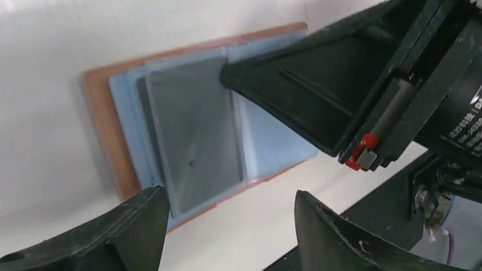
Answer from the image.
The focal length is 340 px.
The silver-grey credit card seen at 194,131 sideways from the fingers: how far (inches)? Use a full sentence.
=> The arm's lateral step to align the jaws with the silver-grey credit card seen at 194,131 is 0.8 inches to the left.
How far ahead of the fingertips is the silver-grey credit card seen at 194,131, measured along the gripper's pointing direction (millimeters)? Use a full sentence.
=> The forward offset of the silver-grey credit card seen at 194,131 from the gripper's fingertips along the gripper's pointing direction is 57 millimeters.
